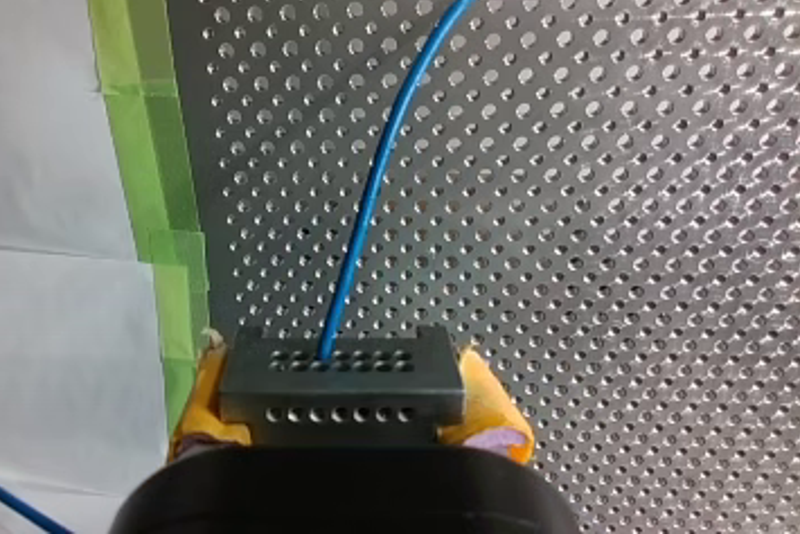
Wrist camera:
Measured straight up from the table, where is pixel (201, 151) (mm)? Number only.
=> 0
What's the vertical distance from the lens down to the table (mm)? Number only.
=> 425
